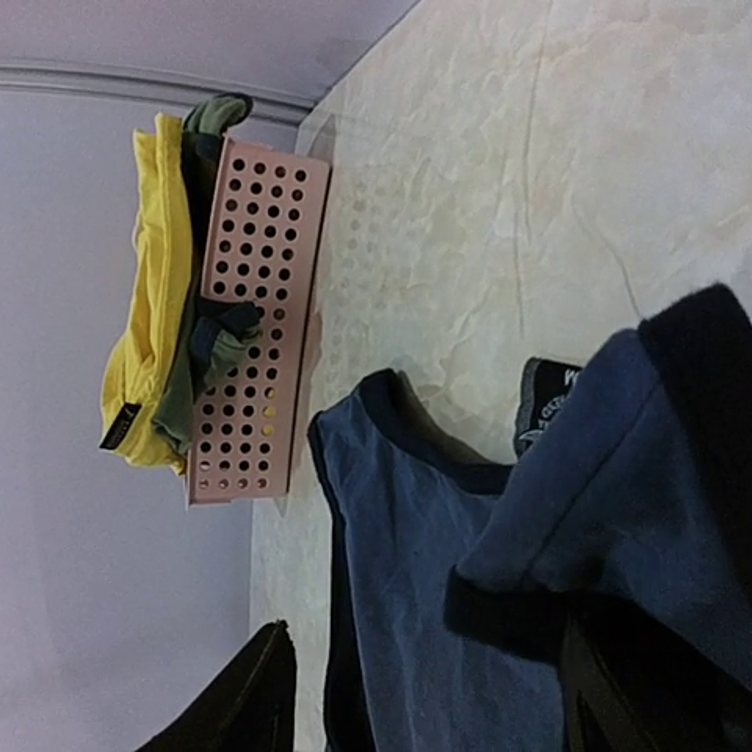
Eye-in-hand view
If you stood in front of the camera facing into its lens, which hand would be on the side of the yellow garment at pixel x=140, y=364: left or right? right
To put the yellow garment at pixel x=140, y=364 dead centre, is aiming the camera a bit more to the right the correct fix? no
